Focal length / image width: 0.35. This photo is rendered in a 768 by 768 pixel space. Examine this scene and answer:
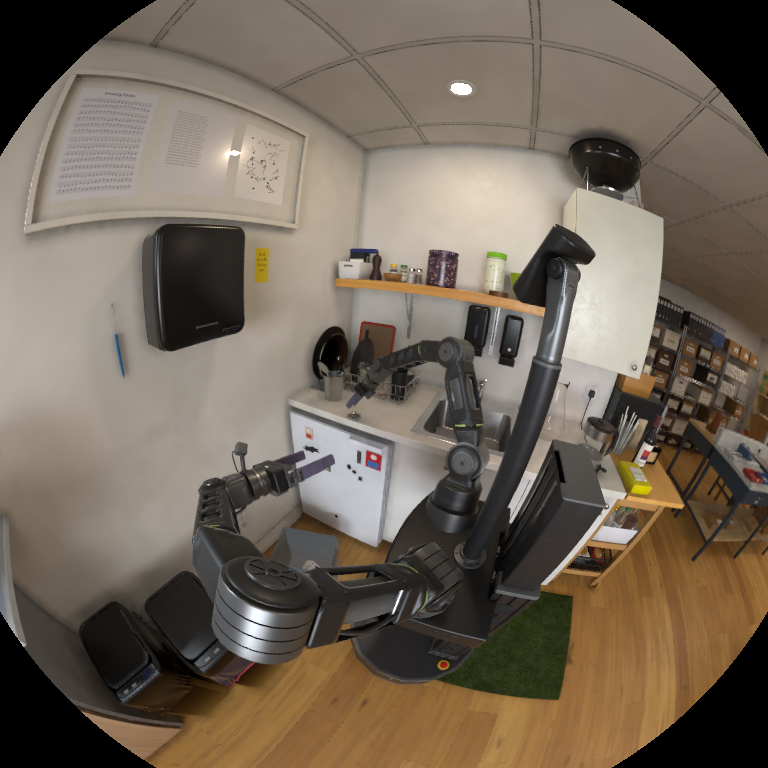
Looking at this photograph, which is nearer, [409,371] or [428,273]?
[428,273]

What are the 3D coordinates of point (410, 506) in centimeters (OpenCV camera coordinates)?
(13.5, 62.5, 127.2)

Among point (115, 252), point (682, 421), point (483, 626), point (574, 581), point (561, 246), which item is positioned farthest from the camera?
point (682, 421)

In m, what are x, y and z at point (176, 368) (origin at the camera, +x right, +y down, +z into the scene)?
(-0.723, -0.054, 0.742)

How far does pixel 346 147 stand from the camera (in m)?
1.145

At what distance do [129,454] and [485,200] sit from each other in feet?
6.460

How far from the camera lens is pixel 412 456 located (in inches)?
45.79

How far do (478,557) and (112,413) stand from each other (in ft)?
3.740

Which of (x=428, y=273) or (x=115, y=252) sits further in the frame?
(x=428, y=273)

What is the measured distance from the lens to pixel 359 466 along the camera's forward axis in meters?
1.256

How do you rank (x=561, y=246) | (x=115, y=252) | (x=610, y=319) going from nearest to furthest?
(x=561, y=246) → (x=115, y=252) → (x=610, y=319)

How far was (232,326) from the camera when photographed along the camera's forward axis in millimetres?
753

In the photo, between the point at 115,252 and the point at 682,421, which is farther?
the point at 682,421

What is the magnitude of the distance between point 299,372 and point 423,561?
3.982 ft

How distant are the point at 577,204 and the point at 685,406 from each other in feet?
13.710

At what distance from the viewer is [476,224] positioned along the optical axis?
124.0 cm

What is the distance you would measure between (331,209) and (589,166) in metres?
1.345

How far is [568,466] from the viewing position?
16.13 inches

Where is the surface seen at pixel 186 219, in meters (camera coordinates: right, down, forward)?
(-0.655, -0.545, 0.603)

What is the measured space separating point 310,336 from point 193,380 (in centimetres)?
71.0

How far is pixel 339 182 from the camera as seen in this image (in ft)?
4.004

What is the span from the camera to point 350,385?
1.574 m

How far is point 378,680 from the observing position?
0.699 meters
